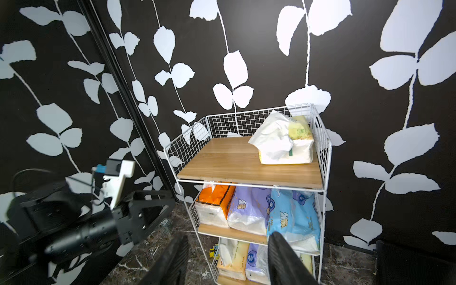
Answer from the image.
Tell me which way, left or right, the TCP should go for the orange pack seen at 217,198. left
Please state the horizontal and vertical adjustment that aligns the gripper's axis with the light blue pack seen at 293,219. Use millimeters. right 139 / down 186
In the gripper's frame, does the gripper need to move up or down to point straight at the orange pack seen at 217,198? down
